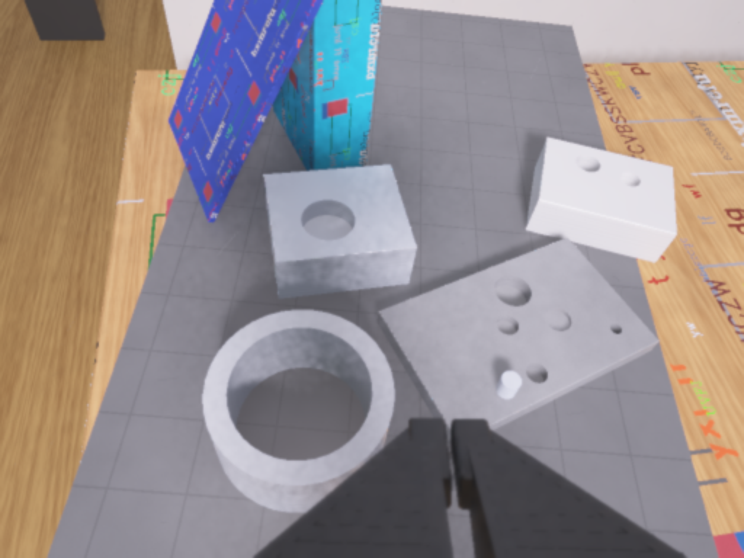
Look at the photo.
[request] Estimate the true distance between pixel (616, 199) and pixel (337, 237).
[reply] 20.9 centimetres.
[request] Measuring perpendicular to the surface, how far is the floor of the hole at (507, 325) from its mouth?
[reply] 0.7 centimetres.
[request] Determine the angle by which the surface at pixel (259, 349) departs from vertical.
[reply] 1 degree.
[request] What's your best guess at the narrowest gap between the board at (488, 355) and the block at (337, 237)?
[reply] 1.9 centimetres.
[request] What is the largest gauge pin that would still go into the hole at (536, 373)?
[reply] 1.4 centimetres.
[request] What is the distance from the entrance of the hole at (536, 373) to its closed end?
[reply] 0.9 centimetres.
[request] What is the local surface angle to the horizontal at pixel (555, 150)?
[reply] 0 degrees.
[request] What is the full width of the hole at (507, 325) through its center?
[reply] 1.5 centimetres.
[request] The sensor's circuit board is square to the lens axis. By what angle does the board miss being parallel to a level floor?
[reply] 37 degrees.
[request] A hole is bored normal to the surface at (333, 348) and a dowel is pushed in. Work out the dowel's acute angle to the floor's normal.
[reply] 90 degrees.
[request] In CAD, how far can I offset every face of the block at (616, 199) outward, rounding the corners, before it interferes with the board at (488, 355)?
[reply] 1.0 centimetres.
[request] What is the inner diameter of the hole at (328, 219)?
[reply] 3.6 centimetres.
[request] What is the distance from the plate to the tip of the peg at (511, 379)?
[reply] 1.3 centimetres.
